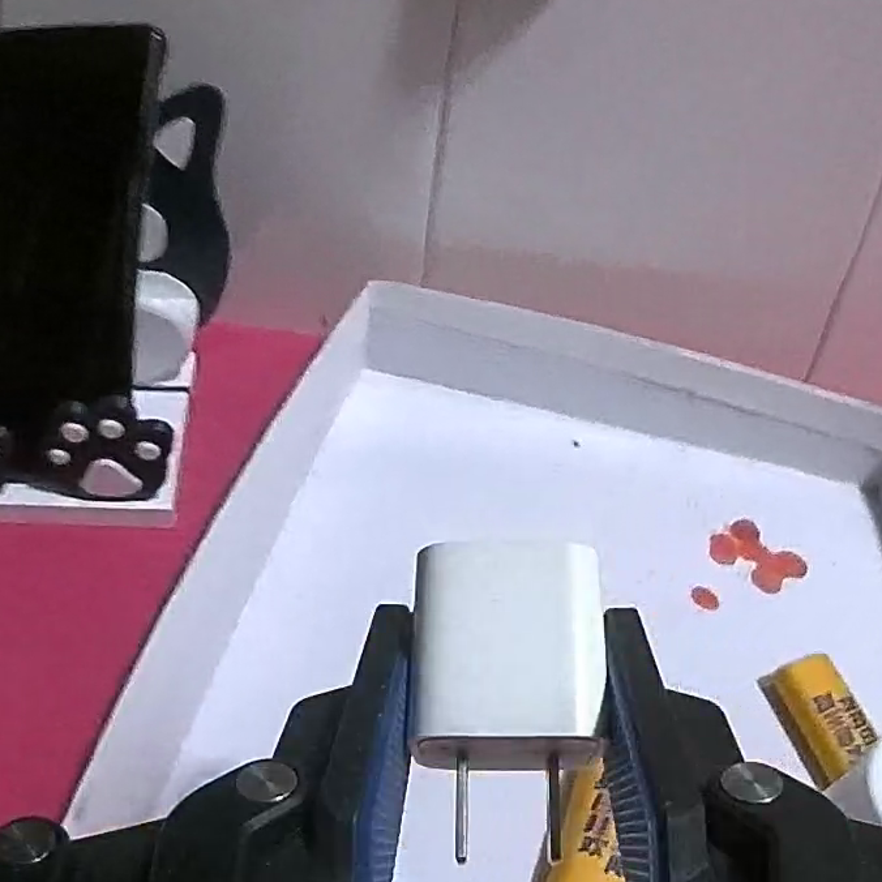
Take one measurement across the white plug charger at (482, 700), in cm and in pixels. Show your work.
Actual span ≈ 2.5 cm
Edge pixels: (411, 698), (602, 705)
Span in the image = √((602 - 411)² + (705 - 698)²) = 191 px
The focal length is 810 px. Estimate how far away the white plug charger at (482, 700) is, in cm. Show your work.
Depth = focal length · actual span / span in the image = 810 · 2.5 / 191 = 10.6 cm
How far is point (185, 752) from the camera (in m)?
0.195
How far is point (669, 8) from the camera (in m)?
0.272
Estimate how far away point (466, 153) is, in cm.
30.8
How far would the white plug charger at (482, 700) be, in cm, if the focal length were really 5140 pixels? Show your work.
Depth = focal length · actual span / span in the image = 5140 · 2.5 / 191 = 67.3 cm
